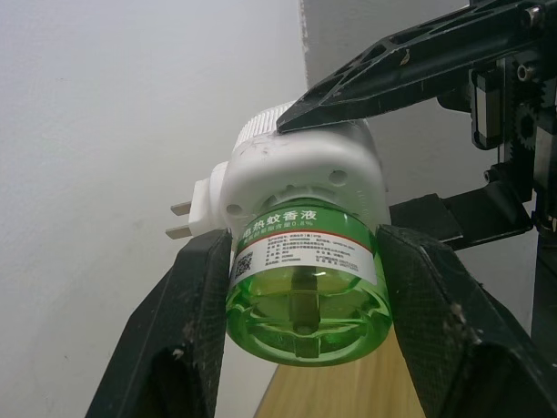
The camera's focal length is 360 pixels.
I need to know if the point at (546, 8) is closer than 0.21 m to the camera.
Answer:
Yes.
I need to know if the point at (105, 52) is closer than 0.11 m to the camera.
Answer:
No.
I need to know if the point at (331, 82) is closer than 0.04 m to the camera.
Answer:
No.
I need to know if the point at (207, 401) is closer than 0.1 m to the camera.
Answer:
Yes.
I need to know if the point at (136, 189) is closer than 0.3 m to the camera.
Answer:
Yes.
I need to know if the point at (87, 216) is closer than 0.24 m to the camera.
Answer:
Yes.
